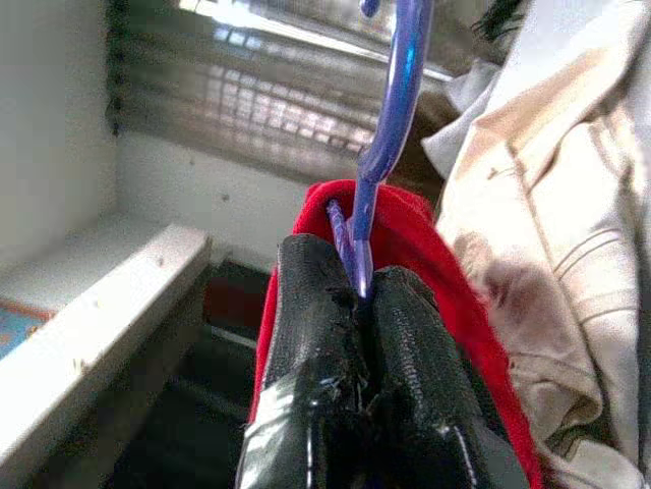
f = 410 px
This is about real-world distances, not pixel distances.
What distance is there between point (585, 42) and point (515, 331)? Approx. 215 millimetres
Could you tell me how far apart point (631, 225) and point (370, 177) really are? Approx. 206 millimetres
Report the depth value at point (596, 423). Approx. 194 millimetres
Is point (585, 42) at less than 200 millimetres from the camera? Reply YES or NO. NO
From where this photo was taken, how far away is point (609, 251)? Approx. 200 millimetres
